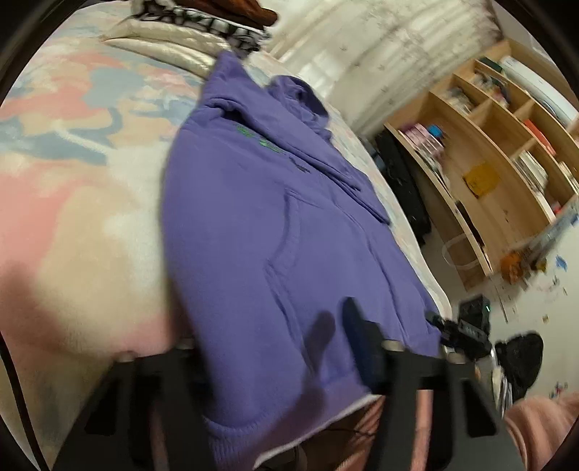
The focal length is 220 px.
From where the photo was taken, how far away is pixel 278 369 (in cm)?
9.4

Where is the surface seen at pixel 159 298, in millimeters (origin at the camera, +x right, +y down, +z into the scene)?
(-58, 23, 86)

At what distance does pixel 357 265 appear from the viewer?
214mm

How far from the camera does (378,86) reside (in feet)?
3.520

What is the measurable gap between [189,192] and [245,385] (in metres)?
0.112

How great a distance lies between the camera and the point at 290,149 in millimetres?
300

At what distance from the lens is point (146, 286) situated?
84mm

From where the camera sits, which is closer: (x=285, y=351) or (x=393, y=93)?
(x=285, y=351)

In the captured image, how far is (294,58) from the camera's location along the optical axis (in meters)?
1.047

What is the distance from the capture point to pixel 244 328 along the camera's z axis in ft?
0.317

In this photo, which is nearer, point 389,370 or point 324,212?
point 389,370

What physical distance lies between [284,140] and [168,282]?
0.880 feet

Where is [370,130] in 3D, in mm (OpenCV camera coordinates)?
(626, -881, 1458)

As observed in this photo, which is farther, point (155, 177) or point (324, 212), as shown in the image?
point (324, 212)

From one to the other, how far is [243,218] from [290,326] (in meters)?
0.077

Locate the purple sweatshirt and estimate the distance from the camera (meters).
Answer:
(261, 217), 0.162 meters

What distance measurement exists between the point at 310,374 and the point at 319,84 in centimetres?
166.1

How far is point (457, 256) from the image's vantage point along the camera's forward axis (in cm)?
103.9
